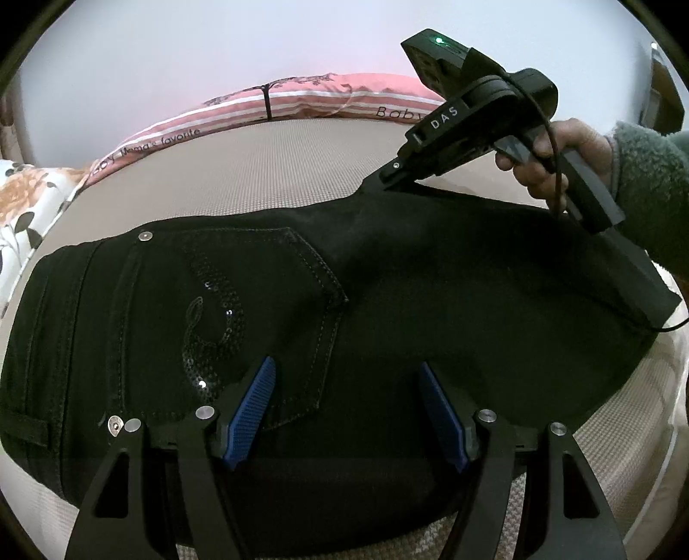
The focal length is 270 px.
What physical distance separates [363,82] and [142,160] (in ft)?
1.27

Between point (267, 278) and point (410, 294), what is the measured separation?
79 mm

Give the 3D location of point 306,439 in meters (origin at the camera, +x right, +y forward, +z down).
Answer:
(-0.016, 0.099, 0.063)

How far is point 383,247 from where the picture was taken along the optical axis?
6.04 inches

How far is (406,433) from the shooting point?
0.10 m

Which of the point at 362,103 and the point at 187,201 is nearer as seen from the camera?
the point at 187,201

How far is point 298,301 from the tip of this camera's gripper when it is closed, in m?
0.04

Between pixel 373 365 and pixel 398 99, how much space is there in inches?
16.83

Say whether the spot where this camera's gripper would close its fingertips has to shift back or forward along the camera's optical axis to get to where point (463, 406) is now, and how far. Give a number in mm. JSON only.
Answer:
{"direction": "back", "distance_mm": 54}

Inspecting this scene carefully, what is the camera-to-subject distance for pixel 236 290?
137 millimetres

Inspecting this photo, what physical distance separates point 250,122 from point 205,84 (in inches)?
9.89

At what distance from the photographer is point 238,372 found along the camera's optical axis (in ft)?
0.38

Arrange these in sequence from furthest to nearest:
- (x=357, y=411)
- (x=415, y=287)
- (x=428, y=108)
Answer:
1. (x=428, y=108)
2. (x=415, y=287)
3. (x=357, y=411)

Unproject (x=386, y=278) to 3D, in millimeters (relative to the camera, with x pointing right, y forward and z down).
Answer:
(23, 147, -8)

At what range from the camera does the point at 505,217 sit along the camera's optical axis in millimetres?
164

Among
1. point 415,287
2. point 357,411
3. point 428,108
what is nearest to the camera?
point 357,411

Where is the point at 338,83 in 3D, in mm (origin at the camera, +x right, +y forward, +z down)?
(-11, 325, -330)

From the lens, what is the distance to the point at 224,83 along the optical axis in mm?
407

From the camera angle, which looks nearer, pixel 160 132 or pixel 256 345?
pixel 256 345

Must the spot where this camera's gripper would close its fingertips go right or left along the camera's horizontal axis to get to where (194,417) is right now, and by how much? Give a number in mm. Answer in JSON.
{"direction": "left", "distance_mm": 48}

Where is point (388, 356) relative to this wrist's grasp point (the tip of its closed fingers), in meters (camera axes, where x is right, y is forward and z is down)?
(0.021, -0.006, -0.003)

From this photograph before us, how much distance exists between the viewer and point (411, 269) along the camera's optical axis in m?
0.15

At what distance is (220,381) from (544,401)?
0.17 m

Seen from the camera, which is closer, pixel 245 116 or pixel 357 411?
pixel 357 411

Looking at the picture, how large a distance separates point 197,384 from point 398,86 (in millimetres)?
478

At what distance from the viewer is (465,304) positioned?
0.14 meters

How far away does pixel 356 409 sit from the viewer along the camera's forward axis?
0.11 metres
